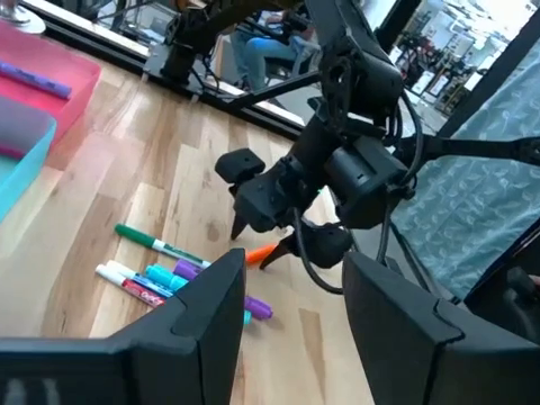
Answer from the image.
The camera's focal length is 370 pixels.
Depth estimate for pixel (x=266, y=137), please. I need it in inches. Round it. 32in.
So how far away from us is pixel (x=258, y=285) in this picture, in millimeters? 457mm.
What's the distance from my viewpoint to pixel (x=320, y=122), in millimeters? 393mm.
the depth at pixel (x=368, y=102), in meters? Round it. 0.36m.
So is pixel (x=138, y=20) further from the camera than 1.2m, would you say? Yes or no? Yes.
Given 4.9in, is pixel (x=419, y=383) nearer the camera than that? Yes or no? Yes.
